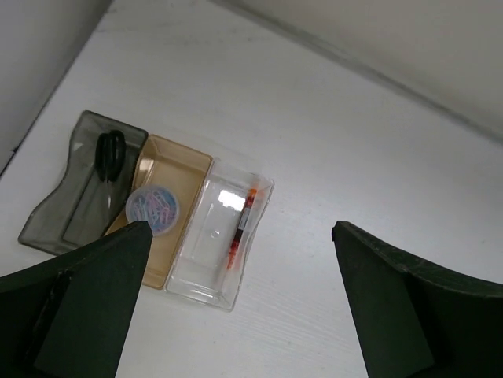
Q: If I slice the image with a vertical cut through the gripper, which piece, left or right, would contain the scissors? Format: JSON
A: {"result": "left"}
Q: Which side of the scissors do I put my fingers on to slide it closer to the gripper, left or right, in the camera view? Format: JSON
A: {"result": "left"}
